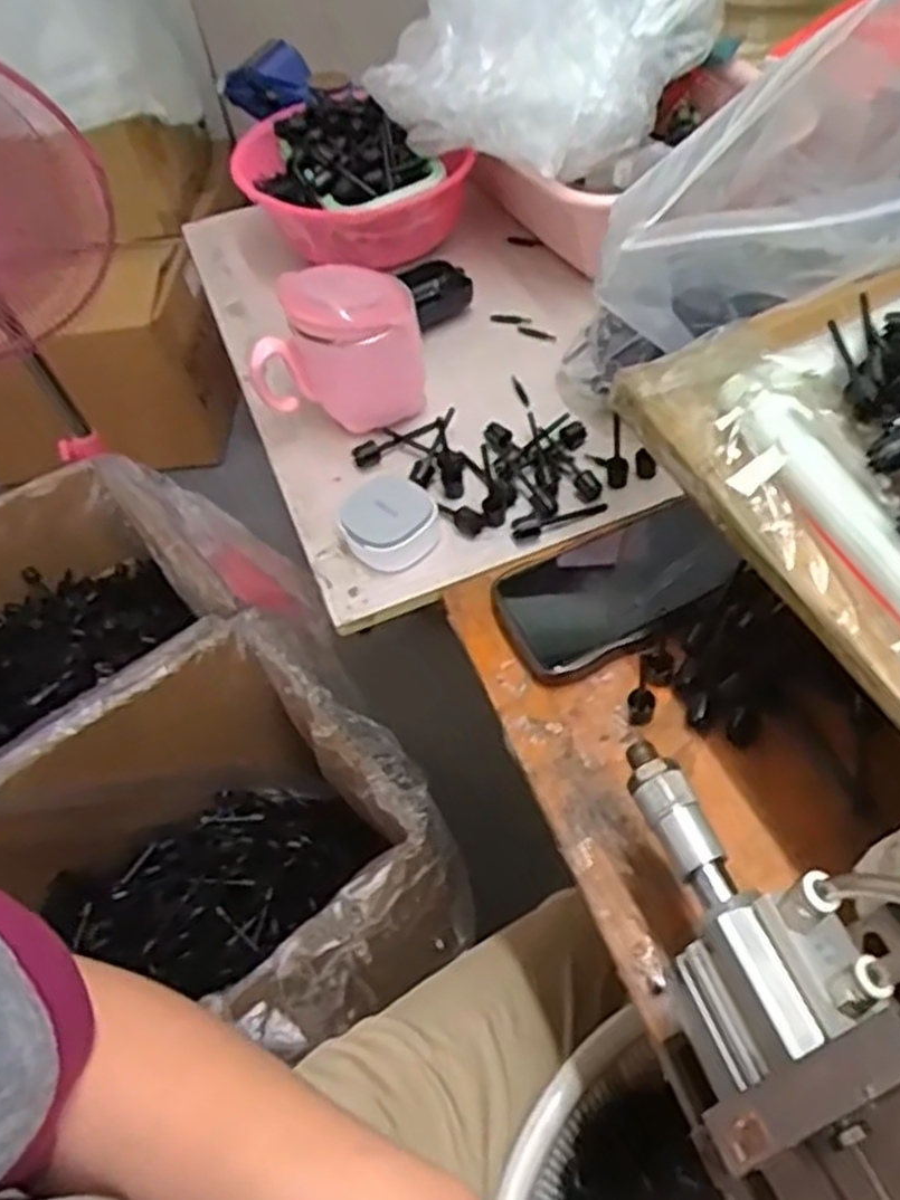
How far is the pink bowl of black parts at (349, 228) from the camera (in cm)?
71.3
